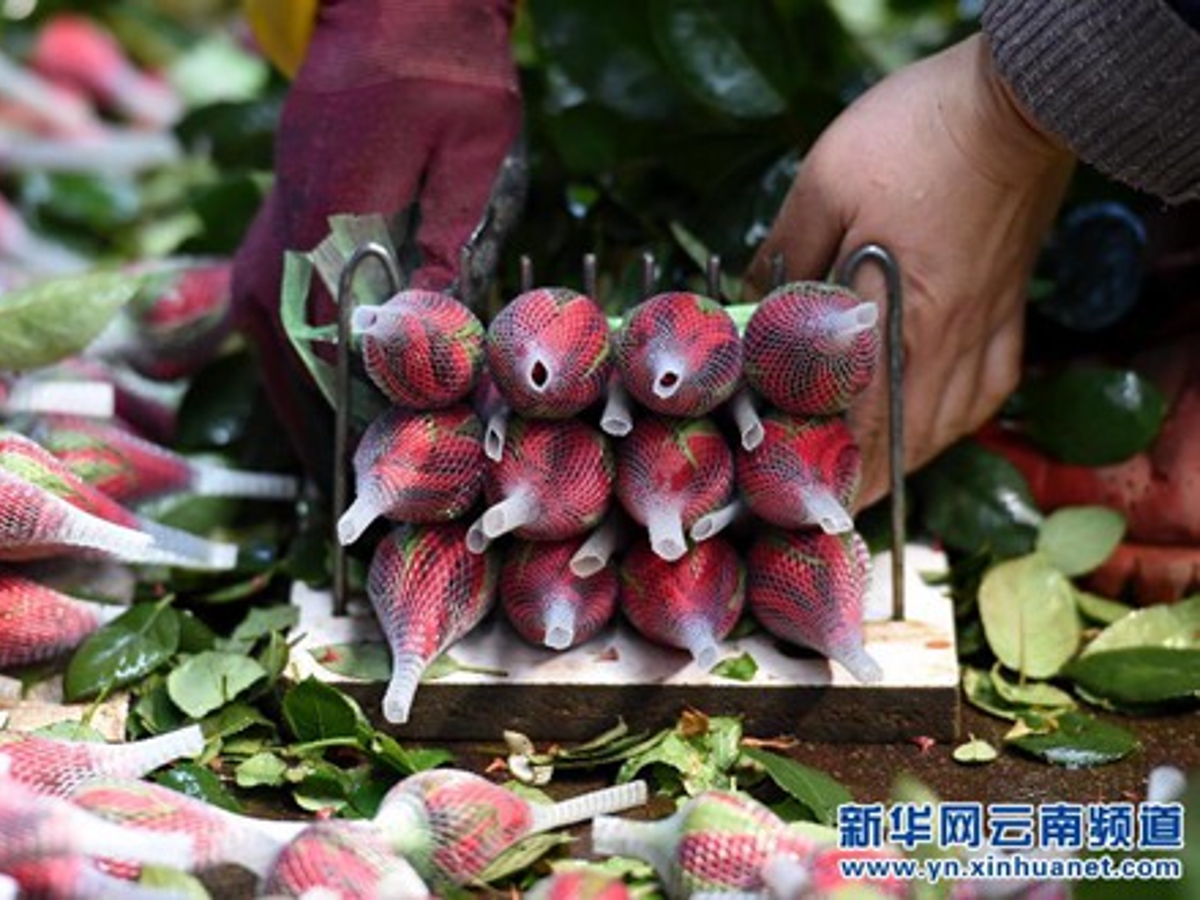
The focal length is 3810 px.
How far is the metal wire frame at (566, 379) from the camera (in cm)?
104.5
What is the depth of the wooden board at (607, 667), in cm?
102.4
